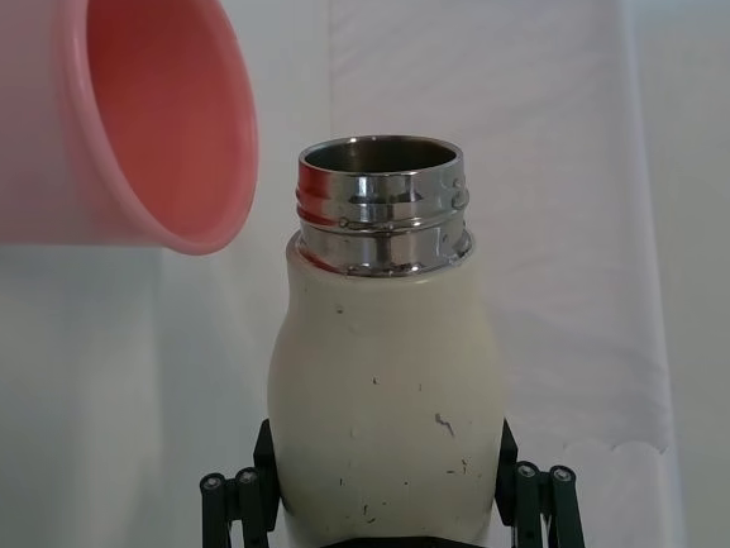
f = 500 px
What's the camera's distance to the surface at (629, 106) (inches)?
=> 17.9 in.
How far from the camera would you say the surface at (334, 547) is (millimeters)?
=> 130 mm.
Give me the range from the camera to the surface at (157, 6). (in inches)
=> 4.8 in.
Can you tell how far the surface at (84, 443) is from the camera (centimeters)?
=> 18.1 cm.
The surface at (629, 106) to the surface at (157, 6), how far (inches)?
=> 17.8 in.
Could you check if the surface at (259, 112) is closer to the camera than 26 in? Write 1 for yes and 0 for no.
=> 1
